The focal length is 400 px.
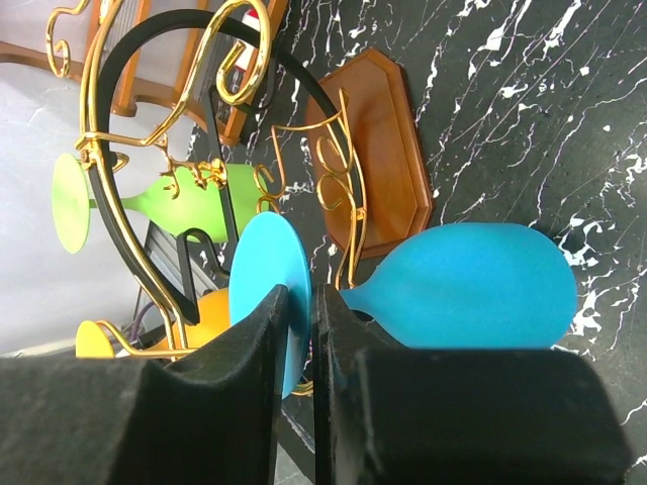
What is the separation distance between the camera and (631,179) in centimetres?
29.5

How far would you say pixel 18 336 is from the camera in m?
0.723

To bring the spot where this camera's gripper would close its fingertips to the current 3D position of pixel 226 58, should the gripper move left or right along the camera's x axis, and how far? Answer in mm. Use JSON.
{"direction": "left", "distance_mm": 36}

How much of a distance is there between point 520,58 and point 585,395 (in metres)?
0.378

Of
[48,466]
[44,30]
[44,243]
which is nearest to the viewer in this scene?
[48,466]

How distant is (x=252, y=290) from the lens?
175 mm

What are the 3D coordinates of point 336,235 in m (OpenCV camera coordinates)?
(0.014, -0.012, 0.466)

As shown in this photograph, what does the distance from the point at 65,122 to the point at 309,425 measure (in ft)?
1.838

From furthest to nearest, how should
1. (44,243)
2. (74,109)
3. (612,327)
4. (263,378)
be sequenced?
1. (44,243)
2. (74,109)
3. (612,327)
4. (263,378)

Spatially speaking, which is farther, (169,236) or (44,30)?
(169,236)

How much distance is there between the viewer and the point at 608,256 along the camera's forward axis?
1.011 ft

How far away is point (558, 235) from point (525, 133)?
0.299 ft

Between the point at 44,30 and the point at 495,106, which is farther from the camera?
the point at 44,30

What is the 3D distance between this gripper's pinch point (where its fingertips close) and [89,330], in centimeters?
22.2

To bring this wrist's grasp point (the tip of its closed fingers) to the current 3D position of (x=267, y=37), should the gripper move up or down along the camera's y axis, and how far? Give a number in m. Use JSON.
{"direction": "up", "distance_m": 0.101}

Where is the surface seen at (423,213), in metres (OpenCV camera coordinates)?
(0.098, -0.032, 0.395)

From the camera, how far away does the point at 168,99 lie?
58.5 cm

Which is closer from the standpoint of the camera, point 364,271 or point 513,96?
point 513,96

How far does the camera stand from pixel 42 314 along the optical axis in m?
0.731

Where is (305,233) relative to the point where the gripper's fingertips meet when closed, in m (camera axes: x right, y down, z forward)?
(-0.016, -0.033, 0.367)

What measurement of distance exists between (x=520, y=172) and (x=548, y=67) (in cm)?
8.6

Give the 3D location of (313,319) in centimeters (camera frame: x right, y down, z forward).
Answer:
(-0.3, 2.4, 12.8)

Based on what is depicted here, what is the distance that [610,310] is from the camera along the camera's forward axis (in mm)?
310

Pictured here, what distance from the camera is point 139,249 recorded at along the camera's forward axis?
0.735 ft

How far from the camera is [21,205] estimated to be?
1.971 feet
